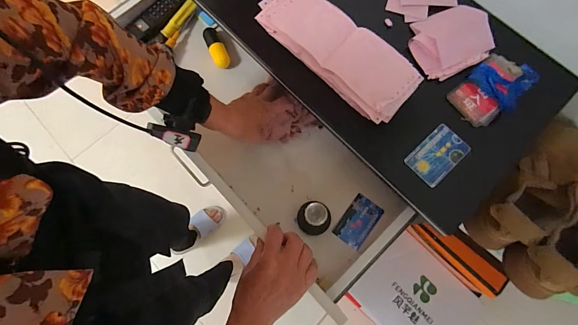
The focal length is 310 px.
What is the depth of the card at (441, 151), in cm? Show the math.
Edge pixels: (417, 176), (458, 135)
Physical span ≈ 8.2 cm
Span in pixels = sqrt((458 - 417)^2 + (176 - 135)^2) = 58 px
Depth = focal length * physical span / span in pixels = 310 * 8.2 / 58 = 43.8 cm
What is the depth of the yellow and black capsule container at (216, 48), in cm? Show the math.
Edge pixels: (206, 27), (226, 68)
Physical span ≈ 9.0 cm
Span in pixels = sqrt((226 - 206)^2 + (68 - 27)^2) = 46 px
Depth = focal length * physical span / span in pixels = 310 * 9.0 / 46 = 60.7 cm
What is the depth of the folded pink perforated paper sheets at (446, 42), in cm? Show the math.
Edge pixels: (410, 51), (488, 18)
Physical span ≈ 13.2 cm
Span in pixels = sqrt((488 - 410)^2 + (51 - 18)^2) = 85 px
Depth = focal length * physical span / span in pixels = 310 * 13.2 / 85 = 48.1 cm
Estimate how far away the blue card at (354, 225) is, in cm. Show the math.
Edge pixels: (372, 201), (344, 242)
Physical span ≈ 8.6 cm
Span in pixels = sqrt((372 - 344)^2 + (242 - 201)^2) = 50 px
Depth = focal length * physical span / span in pixels = 310 * 8.6 / 50 = 53.3 cm
